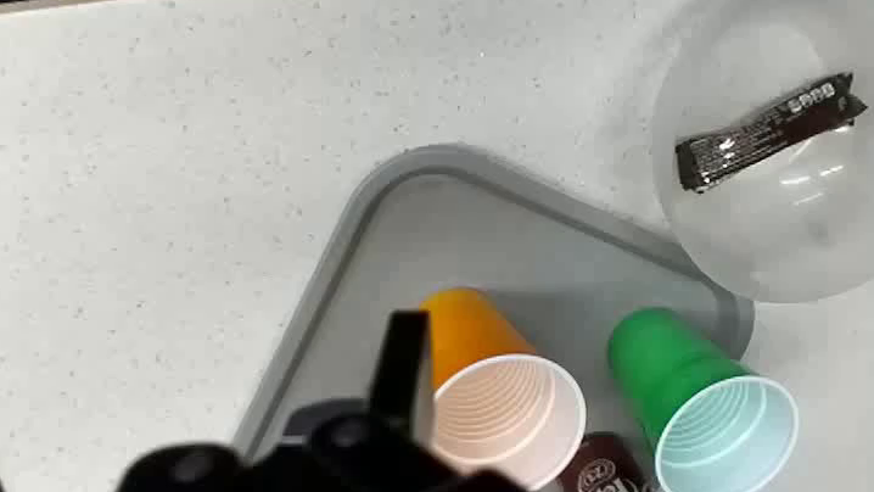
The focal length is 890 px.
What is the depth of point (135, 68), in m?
0.464
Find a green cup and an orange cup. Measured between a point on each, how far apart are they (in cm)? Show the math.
Green cup: pixel (710, 451), depth: about 56.6 cm
Orange cup: pixel (510, 396), depth: about 52.8 cm
Gap across the image: about 13.4 cm
Depth gap = 56.6 - 52.8 = 3.8 cm
Distance = sqrt(gap across the image^2 + depth gap^2) = sqrt(13.4^2 + 3.8^2) = 13.9 cm
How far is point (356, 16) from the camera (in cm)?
48.2
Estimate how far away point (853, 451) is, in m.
0.725
